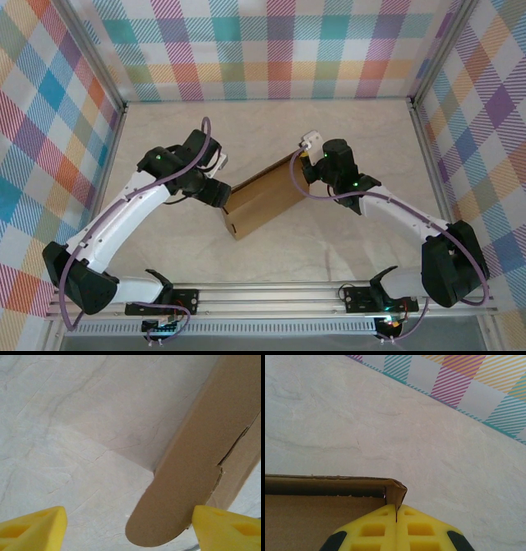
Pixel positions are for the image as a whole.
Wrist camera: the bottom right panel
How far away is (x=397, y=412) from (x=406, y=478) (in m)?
0.183

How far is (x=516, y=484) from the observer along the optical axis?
1.089ft

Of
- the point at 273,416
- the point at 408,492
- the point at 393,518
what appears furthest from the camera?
the point at 273,416

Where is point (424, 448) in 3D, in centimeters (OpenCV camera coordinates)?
(6.8, -1.1, 35.1)

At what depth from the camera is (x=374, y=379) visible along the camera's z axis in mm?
475

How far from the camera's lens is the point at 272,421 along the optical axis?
0.334 m

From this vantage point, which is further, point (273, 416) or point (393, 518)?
point (273, 416)

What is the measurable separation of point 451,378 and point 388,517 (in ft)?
1.463

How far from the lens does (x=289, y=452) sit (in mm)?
299

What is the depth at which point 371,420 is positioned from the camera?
0.376 metres

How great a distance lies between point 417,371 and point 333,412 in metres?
0.268

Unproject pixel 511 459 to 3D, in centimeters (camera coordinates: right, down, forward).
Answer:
(27.4, 1.3, 36.9)

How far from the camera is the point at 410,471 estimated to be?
0.314 meters

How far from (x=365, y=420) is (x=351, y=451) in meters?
0.093

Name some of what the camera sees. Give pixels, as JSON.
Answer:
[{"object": "upright corner wall", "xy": [396, 496]}]

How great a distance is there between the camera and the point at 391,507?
0.086 metres

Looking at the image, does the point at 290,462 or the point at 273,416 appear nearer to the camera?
the point at 290,462

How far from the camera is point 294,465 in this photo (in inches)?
11.28
